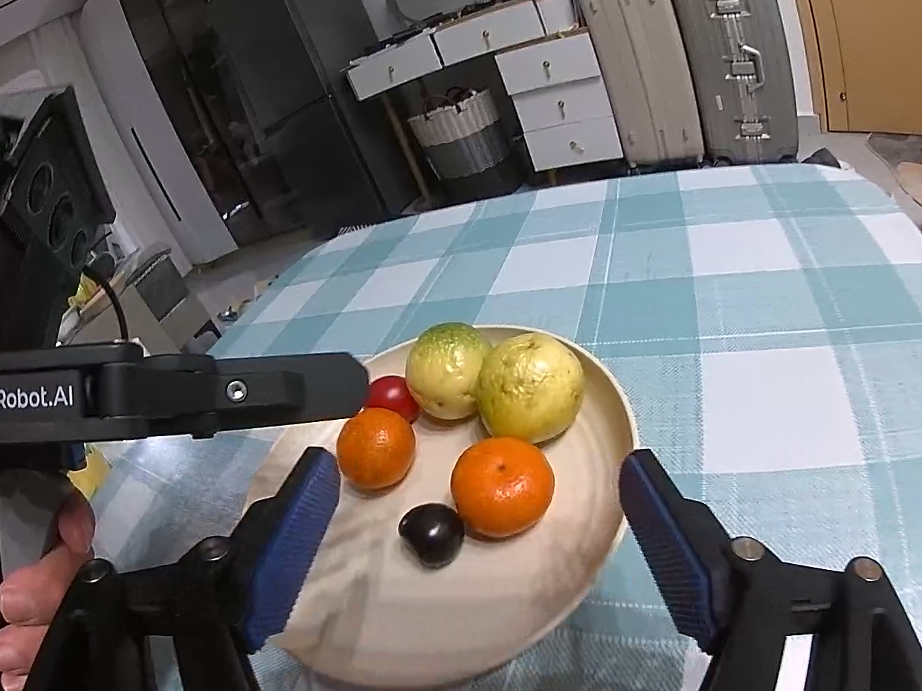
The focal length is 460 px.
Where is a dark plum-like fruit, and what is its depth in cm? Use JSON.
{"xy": [435, 533], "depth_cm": 17.0}
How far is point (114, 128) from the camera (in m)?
2.230
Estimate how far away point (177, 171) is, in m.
2.332
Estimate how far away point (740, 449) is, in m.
0.172
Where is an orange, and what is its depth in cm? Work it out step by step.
Pixel: (501, 483)
Endpoints: (455, 508), (548, 462)
Apparent size = sqrt((548 - 455)^2 + (508 - 462)^2) = 104 px
Real size ≈ 4.0 cm
Distance from the camera = focal length * real size / apparent size = 460 * 4.0 / 104 = 17.7 cm
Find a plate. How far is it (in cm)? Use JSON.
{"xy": [377, 620], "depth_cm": 16.4}
